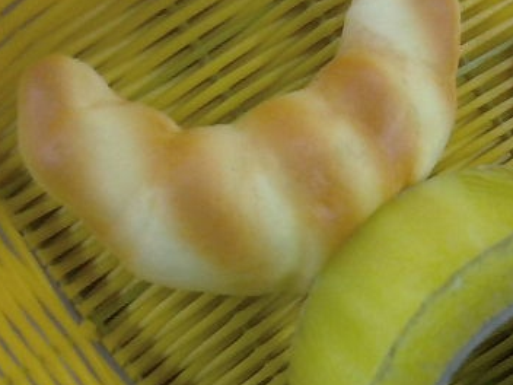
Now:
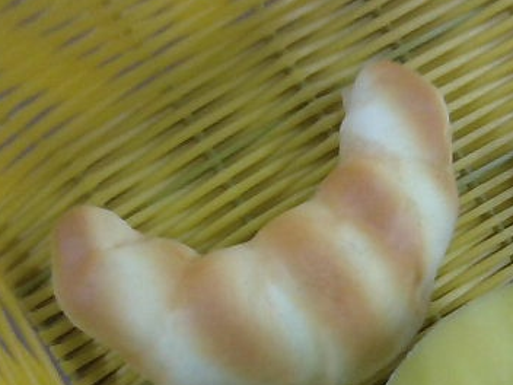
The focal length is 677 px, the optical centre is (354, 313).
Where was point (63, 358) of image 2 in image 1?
[51, 262]
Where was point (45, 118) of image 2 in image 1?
[18, 5]
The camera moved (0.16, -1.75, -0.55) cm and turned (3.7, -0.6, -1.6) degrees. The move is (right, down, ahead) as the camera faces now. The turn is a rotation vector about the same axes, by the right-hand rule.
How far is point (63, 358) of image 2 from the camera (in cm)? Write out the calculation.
In image 1: (51, 262)
Lens distortion: small
Corrected for the turn = (51, 262) rotated by (-3.7, 0.6, 1.6) degrees = (61, 298)
Disparity in y = 298 − 358 = -60 px
Pixels from centre = 298 − 313 = -15 px
Depth = (focal length × move down − pixels from centre × move ahead) / disparity = (677 × (-1.75) − (-15) × (-0.55)) / (-60) = (-1184.75 − 8.25) / (-60) = -1193 / (-60) = 19.9 cm
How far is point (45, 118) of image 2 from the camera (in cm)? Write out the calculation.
In image 1: (18, 5)
Lens distortion: small
Corrected for the turn = (18, 5) rotated by (-3.7, 0.6, 1.6) degrees = (44, 49)
Disparity in y = 49 − 118 = -69 px
Pixels from centre = 49 − 313 = -264 px
Depth = (focal length × move down − pixels from centre × move ahead) / disparity = (677 × (-1.75) − (-264) × (-0.55)) / (-69) = (-1184.75 − 145.2) / (-69) = -1329.95 / (-69) = 19.3 cm
